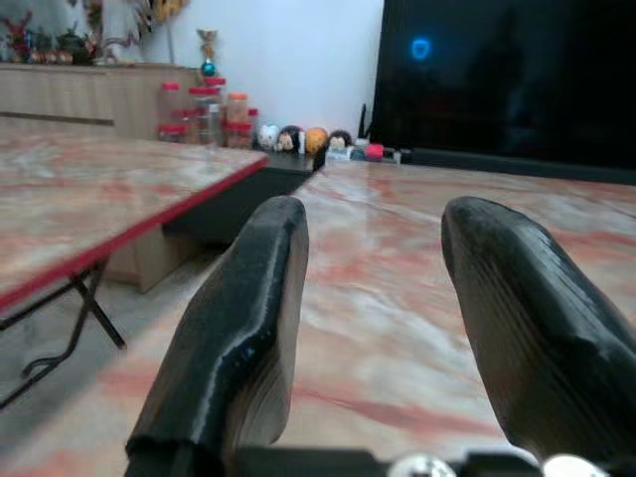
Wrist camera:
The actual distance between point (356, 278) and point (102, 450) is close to 0.237 meters.
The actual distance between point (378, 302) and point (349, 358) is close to 0.078 meters.
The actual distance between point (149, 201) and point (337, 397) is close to 0.442 meters.
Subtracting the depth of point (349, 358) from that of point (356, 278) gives 0.105 meters.
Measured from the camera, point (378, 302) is 0.341 meters away.
